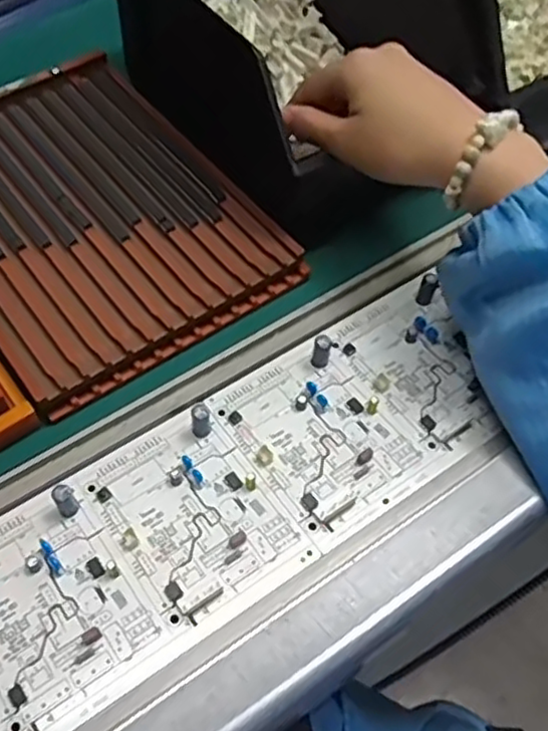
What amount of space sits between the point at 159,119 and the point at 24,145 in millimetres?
95

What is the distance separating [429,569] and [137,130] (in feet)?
1.123

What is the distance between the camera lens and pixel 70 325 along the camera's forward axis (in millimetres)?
384

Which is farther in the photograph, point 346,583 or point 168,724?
point 346,583

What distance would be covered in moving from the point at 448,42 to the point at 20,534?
0.395 m

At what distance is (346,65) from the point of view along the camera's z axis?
0.388m

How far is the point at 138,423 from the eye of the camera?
1.282 feet

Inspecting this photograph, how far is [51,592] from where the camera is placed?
33.2 cm

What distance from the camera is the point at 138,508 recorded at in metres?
0.361

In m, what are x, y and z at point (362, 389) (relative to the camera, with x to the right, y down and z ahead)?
(0.051, 0.014, 0.414)

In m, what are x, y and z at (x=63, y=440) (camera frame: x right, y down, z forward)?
(-0.117, 0.042, 0.372)

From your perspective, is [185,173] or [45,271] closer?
[45,271]

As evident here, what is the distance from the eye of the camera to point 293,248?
16.80 inches

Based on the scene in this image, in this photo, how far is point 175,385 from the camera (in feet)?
1.313

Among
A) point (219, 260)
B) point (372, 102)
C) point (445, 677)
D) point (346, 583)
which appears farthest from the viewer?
point (445, 677)

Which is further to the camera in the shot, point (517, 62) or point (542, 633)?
point (542, 633)

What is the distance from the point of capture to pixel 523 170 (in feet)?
1.215

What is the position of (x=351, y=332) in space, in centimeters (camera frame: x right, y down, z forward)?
(4.7, -2.0, 43.7)

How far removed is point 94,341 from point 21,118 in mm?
200

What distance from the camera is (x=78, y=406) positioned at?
14.71 inches

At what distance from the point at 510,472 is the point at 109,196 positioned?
289mm

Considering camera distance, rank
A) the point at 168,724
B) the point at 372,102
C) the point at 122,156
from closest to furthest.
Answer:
the point at 168,724 < the point at 372,102 < the point at 122,156

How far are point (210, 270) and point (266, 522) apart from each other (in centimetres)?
15.3
